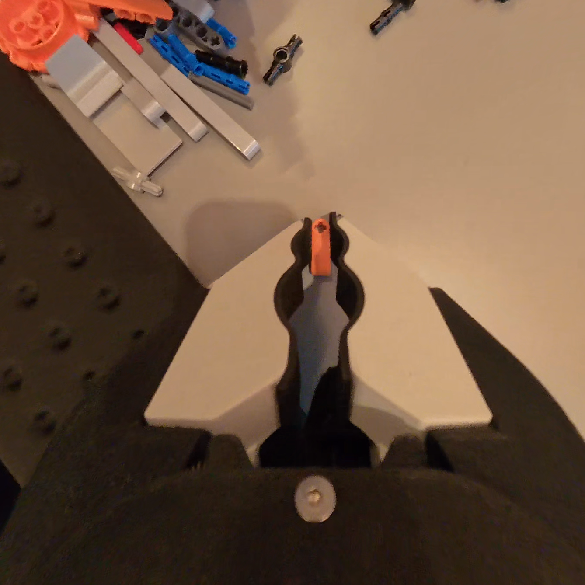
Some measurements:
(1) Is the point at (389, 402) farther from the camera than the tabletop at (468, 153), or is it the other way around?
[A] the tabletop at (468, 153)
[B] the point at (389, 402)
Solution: [A]
